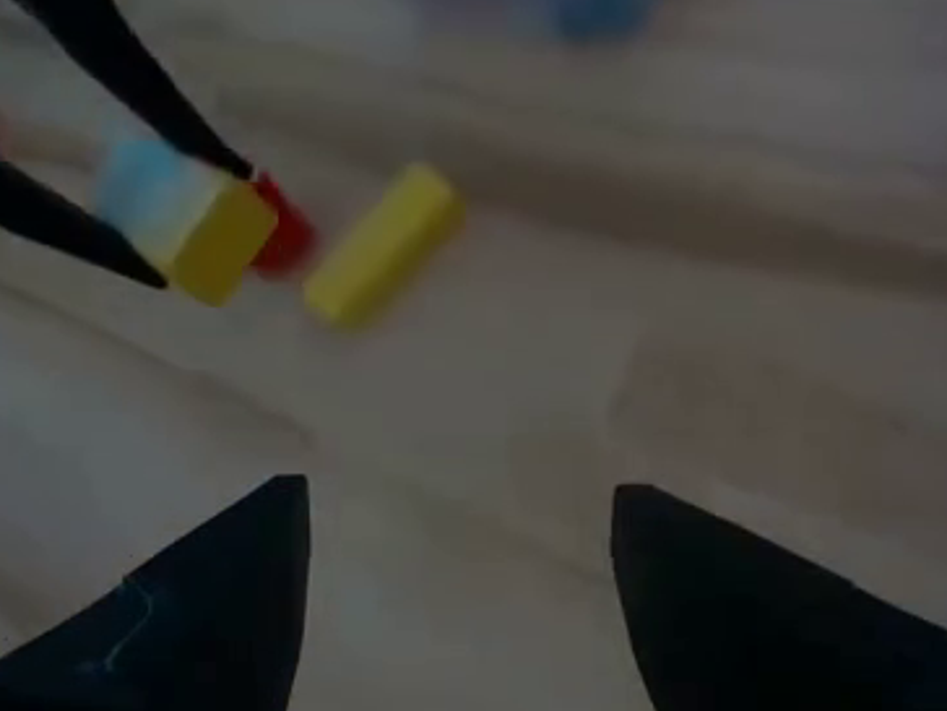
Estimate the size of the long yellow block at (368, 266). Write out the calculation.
Physical span: about 7.4 cm
Edges: (322, 316), (447, 183)
Apparent span = sqrt((447 - 322)^2 + (316 - 183)^2) = 183 px
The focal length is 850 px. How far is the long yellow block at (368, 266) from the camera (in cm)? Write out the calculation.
Depth = focal length * physical span / apparent span = 850 * 7.4 / 183 = 34.4 cm
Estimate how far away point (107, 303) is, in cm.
42.6
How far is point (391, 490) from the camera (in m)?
0.324
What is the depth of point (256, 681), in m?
0.080
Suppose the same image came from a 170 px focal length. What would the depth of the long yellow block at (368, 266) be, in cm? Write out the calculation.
Depth = focal length * physical span / apparent span = 170 * 7.4 / 183 = 6.9 cm
